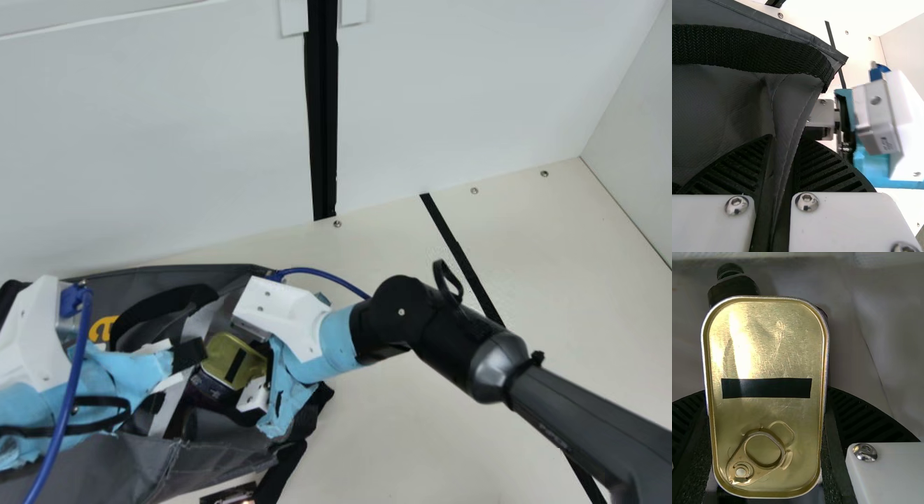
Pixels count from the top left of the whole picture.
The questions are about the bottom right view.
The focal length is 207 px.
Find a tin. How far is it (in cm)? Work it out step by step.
Location: (768, 357)
Edges: (706, 397), (824, 397)
Size in pixels = 824 - 706 = 118 px
True size ≈ 5.3 cm
Depth = focal length × true size / size in pixels = 207 × 5.3 / 118 = 9.3 cm
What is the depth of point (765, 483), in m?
0.100
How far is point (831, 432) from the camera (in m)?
0.081
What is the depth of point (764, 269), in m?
0.323
